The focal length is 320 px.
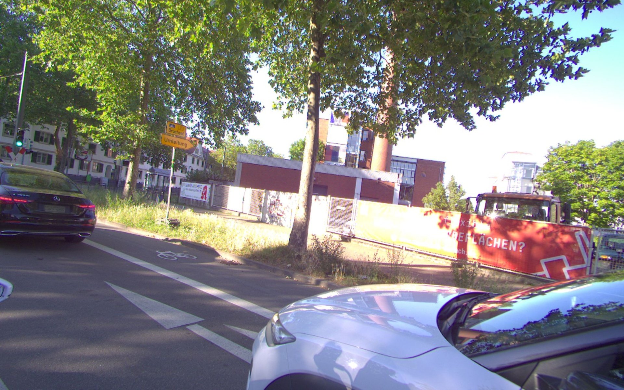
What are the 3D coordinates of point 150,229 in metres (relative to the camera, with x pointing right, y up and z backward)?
(-5.11, -0.78, -10.04)

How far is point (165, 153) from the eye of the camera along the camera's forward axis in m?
55.8

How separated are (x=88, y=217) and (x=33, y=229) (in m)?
0.83

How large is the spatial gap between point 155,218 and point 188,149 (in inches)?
112

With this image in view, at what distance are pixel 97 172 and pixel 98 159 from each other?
7.46 ft

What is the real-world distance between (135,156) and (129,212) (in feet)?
15.3

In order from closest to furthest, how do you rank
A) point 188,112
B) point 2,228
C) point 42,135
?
point 2,228, point 188,112, point 42,135

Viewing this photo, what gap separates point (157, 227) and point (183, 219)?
265 cm

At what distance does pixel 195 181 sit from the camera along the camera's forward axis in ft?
102

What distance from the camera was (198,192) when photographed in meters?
25.1

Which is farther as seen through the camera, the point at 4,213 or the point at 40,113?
the point at 40,113

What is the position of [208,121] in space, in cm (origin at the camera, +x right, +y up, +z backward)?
(-678, 512, -2062)

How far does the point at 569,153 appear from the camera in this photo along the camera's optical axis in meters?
24.5

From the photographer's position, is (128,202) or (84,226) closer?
(84,226)

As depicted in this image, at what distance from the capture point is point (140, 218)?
434 inches

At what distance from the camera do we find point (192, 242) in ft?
29.1

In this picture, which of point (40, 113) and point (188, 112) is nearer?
point (188, 112)

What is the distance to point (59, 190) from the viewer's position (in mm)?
6302

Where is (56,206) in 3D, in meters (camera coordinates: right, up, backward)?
(-4.64, -0.05, -5.79)

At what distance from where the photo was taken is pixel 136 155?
15.6 metres

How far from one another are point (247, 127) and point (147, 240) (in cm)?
1102

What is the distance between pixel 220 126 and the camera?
19.3m

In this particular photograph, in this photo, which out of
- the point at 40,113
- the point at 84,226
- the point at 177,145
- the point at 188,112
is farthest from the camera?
the point at 40,113
